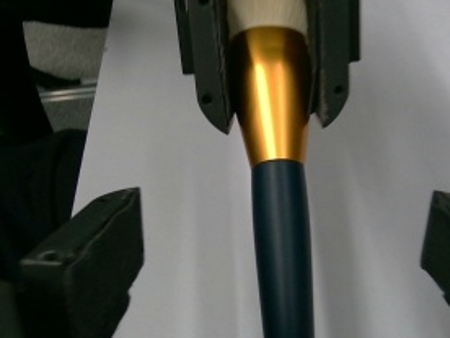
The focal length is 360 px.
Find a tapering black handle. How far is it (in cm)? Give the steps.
Pixel: (279, 196)
Edges: (259, 269), (311, 266)
Span in the image = √((311 − 259)² + (269 − 266)²) = 52 px
Actual span ≈ 1.5 cm
Depth = focal length × actual span / span in the image = 360 × 1.5 / 52 = 10.4 cm
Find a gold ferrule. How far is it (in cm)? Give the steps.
Pixel: (269, 59)
Edges: (232, 97), (308, 97)
Span in the image = 308 − 232 = 76 px
Actual span ≈ 2.4 cm
Depth = focal length × actual span / span in the image = 360 × 2.4 / 76 = 11.4 cm
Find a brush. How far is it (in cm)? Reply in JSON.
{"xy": [266, 5], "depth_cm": 11.1}
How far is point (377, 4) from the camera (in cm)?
28.0
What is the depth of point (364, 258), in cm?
17.2
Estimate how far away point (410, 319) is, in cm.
15.6
